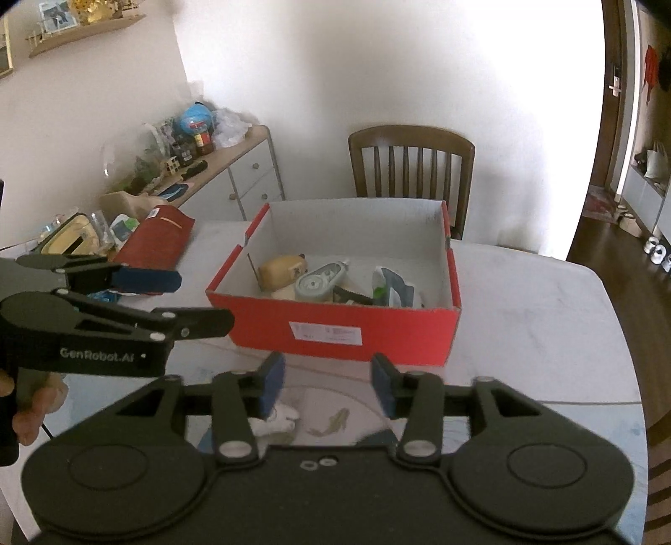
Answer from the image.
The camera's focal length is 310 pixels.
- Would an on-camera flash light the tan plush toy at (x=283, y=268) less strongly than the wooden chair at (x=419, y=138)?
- No.
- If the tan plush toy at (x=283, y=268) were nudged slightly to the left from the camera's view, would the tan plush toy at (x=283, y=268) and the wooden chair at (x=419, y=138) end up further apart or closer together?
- Further apart.
